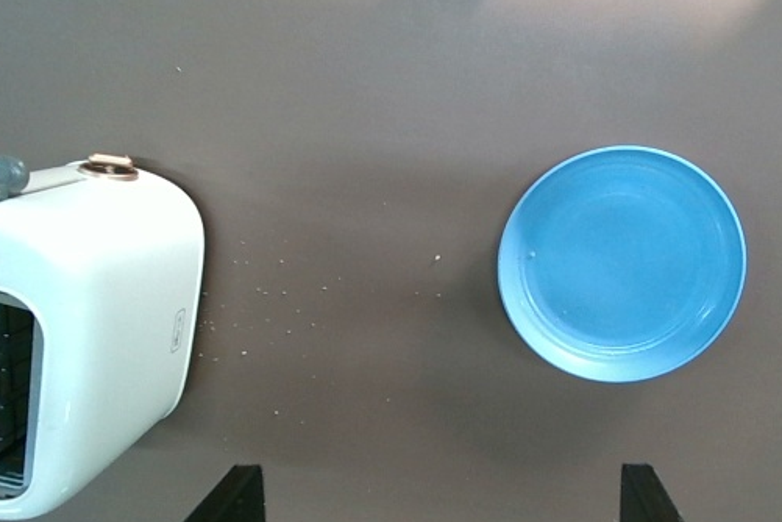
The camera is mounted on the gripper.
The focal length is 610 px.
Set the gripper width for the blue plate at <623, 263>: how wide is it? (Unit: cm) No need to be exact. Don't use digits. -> Twenty centimetres
